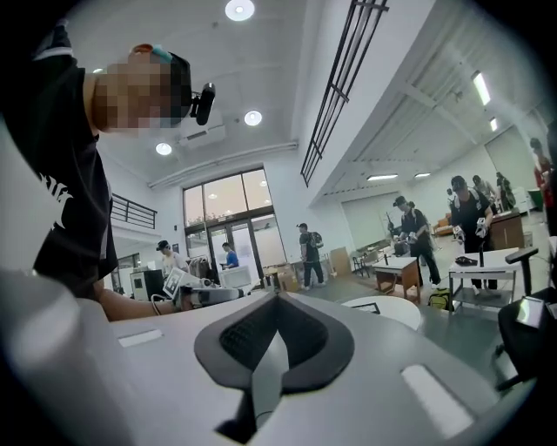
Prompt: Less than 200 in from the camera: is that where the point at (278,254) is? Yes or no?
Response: Yes.

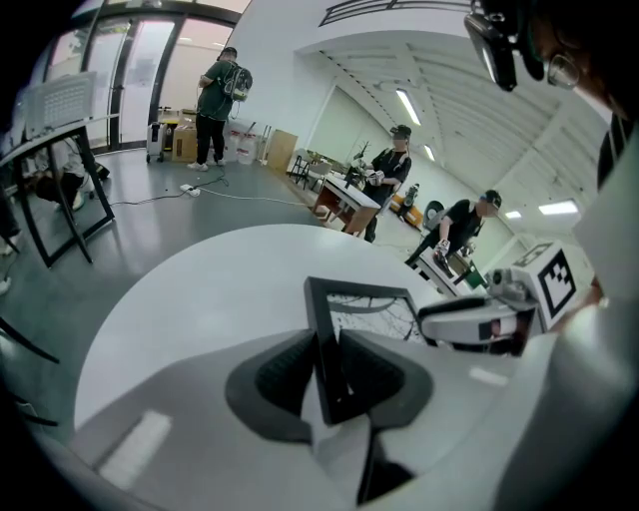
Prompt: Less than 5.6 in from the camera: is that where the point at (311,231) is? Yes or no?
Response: No.

